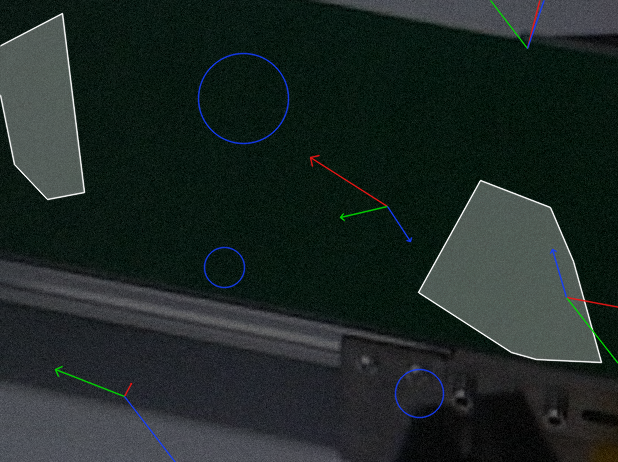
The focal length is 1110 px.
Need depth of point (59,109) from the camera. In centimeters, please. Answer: 40.2 centimeters
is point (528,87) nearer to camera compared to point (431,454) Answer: Nope
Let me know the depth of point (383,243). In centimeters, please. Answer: 36.2 centimeters
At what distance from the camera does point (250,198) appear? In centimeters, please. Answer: 37.4 centimeters
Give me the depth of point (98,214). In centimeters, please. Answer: 37.0 centimeters
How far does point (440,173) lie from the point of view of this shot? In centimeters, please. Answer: 38.2 centimeters
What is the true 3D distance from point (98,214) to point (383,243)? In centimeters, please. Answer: 9.1 centimeters
